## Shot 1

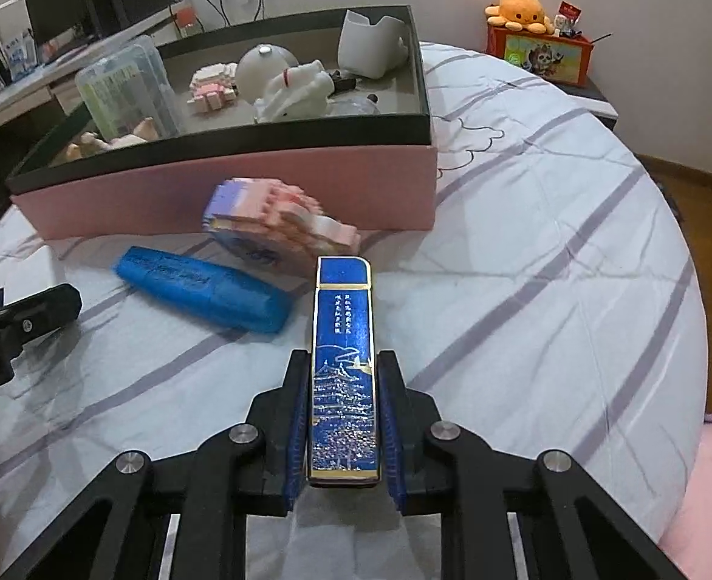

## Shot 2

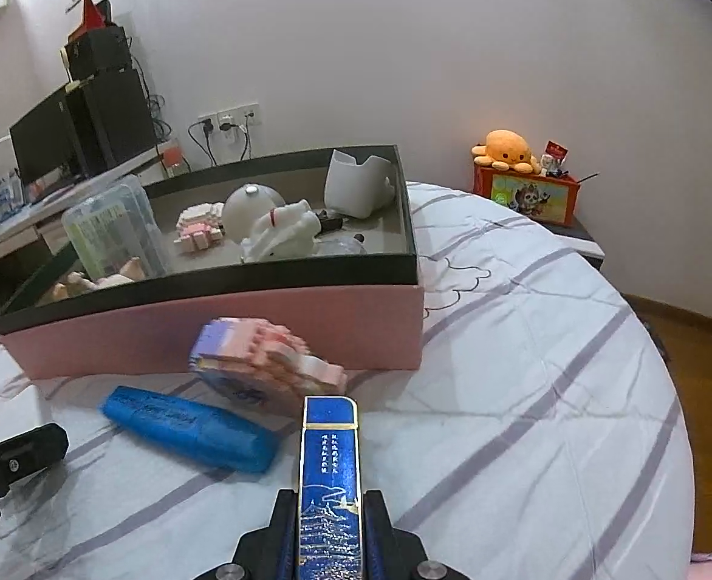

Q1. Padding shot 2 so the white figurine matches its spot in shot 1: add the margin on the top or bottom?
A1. Bottom.

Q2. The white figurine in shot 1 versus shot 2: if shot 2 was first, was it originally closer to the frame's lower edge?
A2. Yes.

